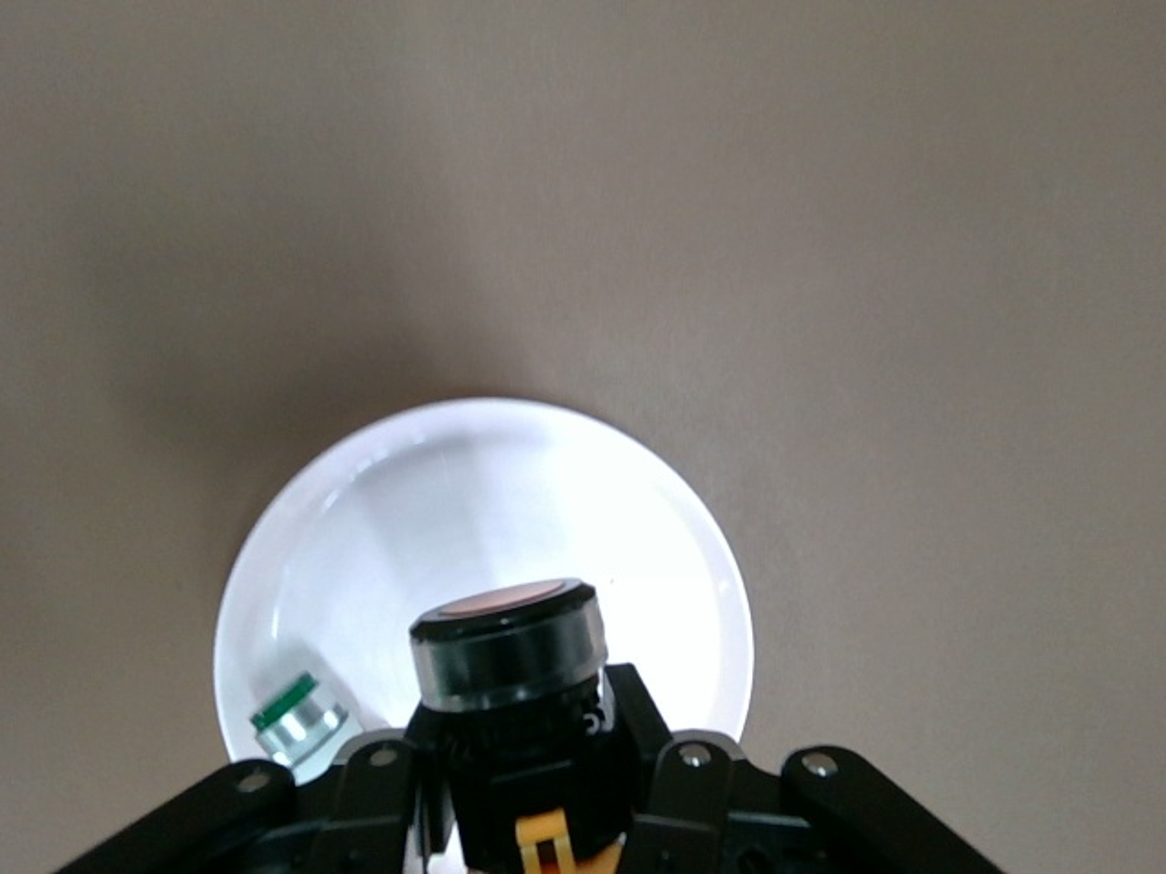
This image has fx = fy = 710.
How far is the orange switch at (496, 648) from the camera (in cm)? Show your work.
Actual size ≈ 3.3 cm
Edge pixels: (415, 667), (602, 625)
Size in pixels = sqrt((602 - 415)^2 + (667 - 625)^2) = 192 px
Distance from the camera = focal length * actual size / size in pixels = 710 * 3.3 / 192 = 12.2 cm
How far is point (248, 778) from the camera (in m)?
0.108
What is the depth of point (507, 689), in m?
0.113
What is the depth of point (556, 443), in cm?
24.8
